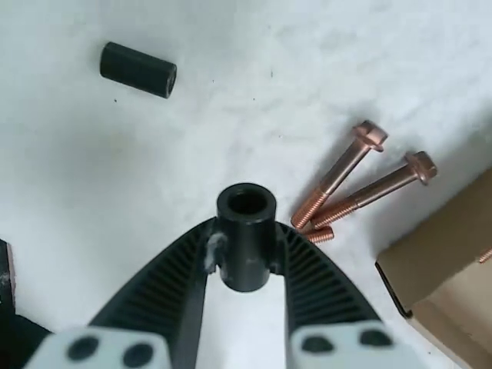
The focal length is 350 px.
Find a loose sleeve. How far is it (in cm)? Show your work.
Position in the image: (138, 69)
Opposite edges: (131, 87), (143, 53)
Span in the image = √((143 - 131)² + (87 - 53)²) = 36 px
Actual span ≈ 1.8 cm
Distance from the camera = focal length × actual span / span in the image = 350 × 1.8 / 36 = 17.5 cm
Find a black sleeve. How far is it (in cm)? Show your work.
Position in the image: (246, 257)
Opposite edges: (234, 184), (246, 292)
Span in the image = √((246 - 234)² + (292 - 184)²) = 109 px
Actual span ≈ 4.0 cm
Distance from the camera = focal length × actual span / span in the image = 350 × 4.0 / 109 = 12.8 cm
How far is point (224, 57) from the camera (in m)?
0.181
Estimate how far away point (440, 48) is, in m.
0.175
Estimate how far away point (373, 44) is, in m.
0.176
